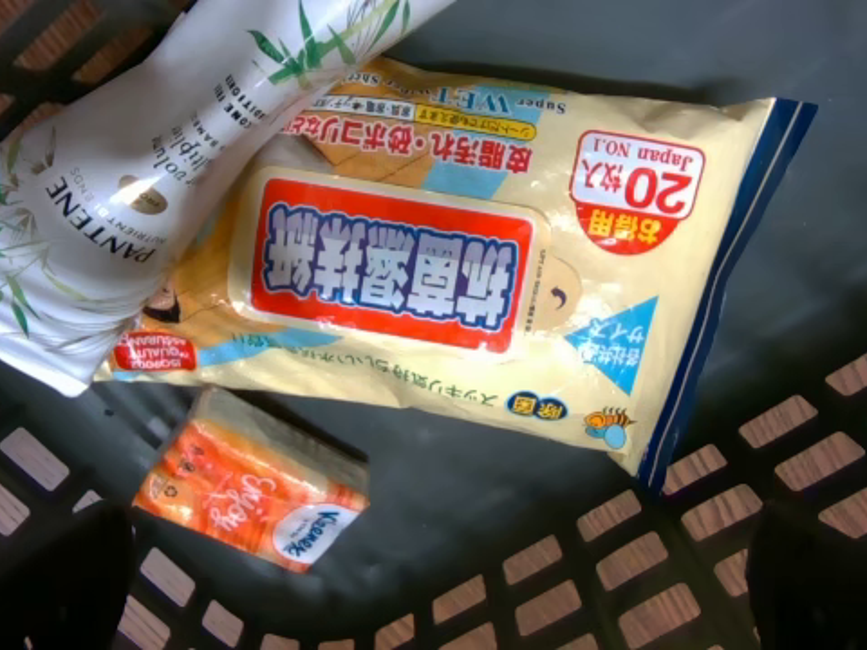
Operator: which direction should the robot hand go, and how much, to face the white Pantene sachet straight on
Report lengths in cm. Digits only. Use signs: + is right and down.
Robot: -7.2, -4.6
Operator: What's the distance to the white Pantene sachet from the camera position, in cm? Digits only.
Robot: 13.8
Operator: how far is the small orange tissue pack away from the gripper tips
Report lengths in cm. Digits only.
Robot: 13.8
